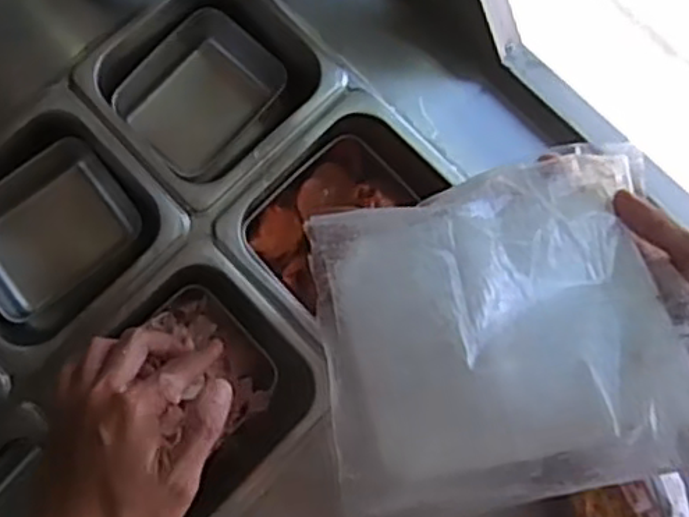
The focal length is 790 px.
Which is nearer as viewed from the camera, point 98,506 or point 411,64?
point 98,506

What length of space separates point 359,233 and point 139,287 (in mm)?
181

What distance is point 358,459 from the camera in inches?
20.19

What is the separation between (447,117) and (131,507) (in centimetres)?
40.2

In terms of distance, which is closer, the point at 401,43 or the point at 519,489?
the point at 519,489

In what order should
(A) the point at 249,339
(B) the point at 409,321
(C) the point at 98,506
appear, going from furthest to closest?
(A) the point at 249,339 > (B) the point at 409,321 > (C) the point at 98,506

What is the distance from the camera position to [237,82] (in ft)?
2.305

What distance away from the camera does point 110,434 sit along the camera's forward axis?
1.536 ft

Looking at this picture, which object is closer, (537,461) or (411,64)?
(537,461)

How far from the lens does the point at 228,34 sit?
27.60 inches

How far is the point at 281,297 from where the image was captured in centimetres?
60.0

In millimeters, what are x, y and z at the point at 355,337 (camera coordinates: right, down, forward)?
(4, 47, 515)

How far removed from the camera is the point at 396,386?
1.667 ft

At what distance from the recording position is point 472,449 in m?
0.493

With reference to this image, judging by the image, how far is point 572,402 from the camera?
1.603 feet

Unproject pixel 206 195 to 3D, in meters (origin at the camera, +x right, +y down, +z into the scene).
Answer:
(-0.107, -0.048, 0.605)

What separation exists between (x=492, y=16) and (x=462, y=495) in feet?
1.113

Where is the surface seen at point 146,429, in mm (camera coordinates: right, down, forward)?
(-118, 100, 472)

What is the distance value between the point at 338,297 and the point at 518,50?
0.871 feet

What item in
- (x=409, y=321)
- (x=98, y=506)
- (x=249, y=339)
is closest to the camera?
(x=98, y=506)

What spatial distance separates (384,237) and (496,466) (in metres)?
0.139

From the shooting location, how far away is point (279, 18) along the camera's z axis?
633 millimetres

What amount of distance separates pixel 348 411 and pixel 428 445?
0.164ft
